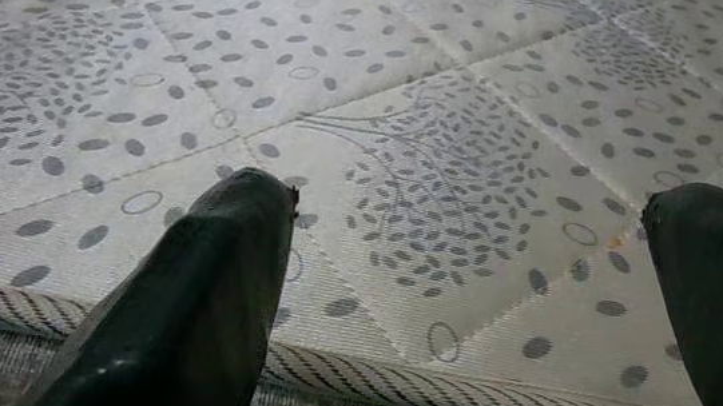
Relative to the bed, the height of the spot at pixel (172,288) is 3.0 inches.
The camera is 5.3 inches above the bed.
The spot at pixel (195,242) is 3.0 inches above the bed.
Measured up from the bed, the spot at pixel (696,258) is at 2.8 inches.
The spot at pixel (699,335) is 2.5 inches above the bed.
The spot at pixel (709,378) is 2.4 inches above the bed.
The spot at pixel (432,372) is 0.0 inches above the bed.
